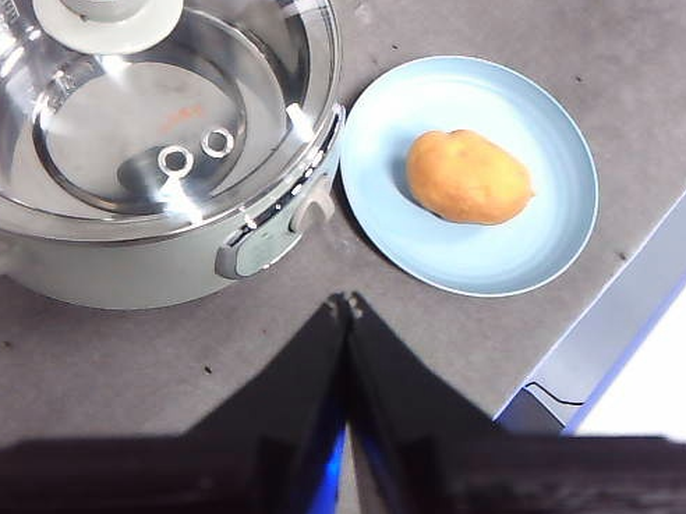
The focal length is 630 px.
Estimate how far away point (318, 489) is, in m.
0.094
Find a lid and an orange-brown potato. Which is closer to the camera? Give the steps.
Lid: pixel (116, 49), depth ≈ 30.8 cm
Orange-brown potato: pixel (463, 177), depth ≈ 43.7 cm
Compare the depths: 30.8 < 43.7
Answer: lid
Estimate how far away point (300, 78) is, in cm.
38.3
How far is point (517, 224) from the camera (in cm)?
48.0
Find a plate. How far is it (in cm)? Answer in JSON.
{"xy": [448, 94], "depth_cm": 52.0}
